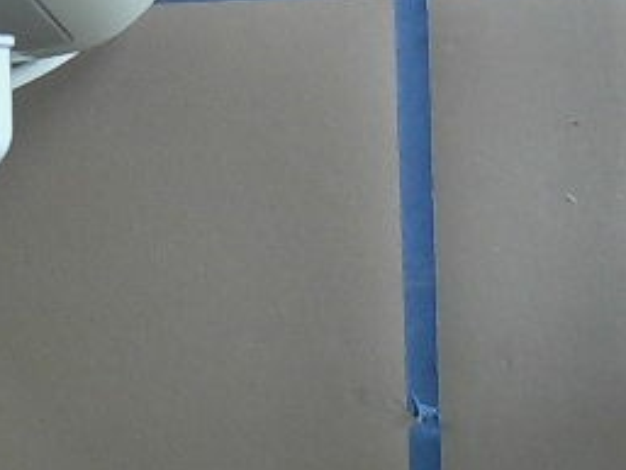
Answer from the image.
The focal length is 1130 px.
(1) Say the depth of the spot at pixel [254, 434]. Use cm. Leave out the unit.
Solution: 34.8
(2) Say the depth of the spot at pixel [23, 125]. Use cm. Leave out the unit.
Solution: 33.6
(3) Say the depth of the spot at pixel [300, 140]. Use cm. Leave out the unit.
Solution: 34.5
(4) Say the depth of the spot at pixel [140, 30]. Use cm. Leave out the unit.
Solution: 33.8
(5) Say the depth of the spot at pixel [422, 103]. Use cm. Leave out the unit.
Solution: 34.9
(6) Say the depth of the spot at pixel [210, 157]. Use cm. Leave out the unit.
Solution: 34.3
